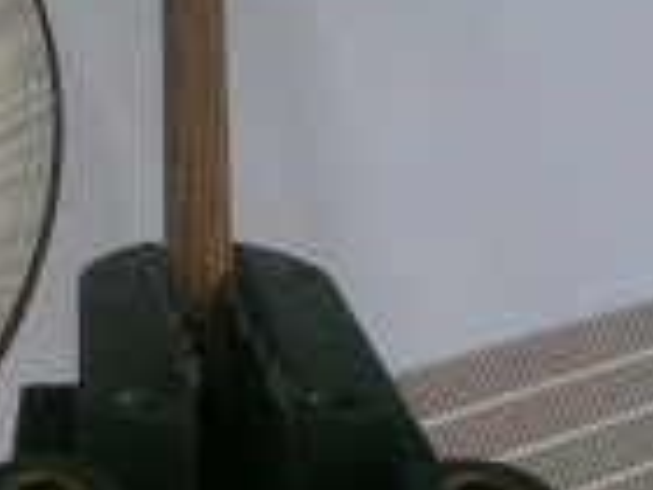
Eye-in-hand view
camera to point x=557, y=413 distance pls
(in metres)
~0.257 m
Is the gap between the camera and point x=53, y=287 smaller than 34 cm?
yes
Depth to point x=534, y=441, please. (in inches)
~9.9 in
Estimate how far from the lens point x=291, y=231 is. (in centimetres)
~23.7 cm
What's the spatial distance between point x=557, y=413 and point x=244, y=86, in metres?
~0.108 m
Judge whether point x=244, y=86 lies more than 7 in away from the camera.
yes
